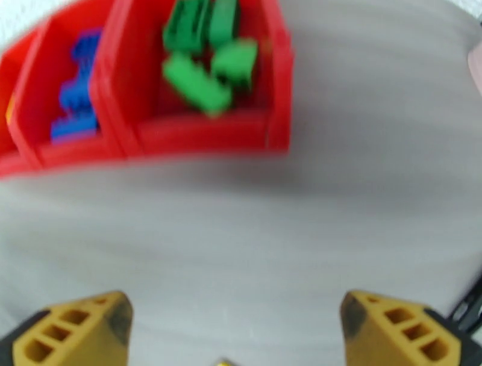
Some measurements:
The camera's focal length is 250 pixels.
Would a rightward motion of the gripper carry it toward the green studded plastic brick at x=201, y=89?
No.
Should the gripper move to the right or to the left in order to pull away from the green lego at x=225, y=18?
Right.
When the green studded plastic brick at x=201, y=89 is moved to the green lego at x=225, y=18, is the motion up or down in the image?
Up.
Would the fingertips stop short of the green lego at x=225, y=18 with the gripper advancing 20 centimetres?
No.
